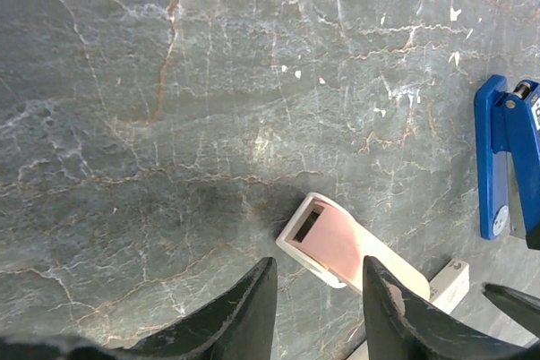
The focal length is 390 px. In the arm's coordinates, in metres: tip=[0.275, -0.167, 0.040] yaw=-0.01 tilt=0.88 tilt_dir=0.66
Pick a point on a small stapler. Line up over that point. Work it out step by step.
Small stapler: pixel (513, 132)
Where the gripper would land: (301, 256)
Gap right in the image ≈ 0.188 m
Gap up in the image ≈ 0.027 m
Image right, in the arm's axes = (cos(yaw), sin(yaw)) = (cos(-0.01), sin(-0.01)) = (1.000, -0.010)
Image up, in the arm's axes = (-sin(yaw), cos(yaw)) = (0.010, 1.000)
Move = gap right · image right + gap up · image up = 0.188 · (1.000, -0.010) + 0.027 · (0.010, 1.000) = (0.188, 0.025) m
Target = tip + move = (0.275, -0.167) + (0.188, 0.025) = (0.463, -0.142) m
Distance to move = √(0.188² + 0.025²) = 0.190 m
Lined up before the move (within 0.02 m)? 0.190 ≥ 0.02, so no
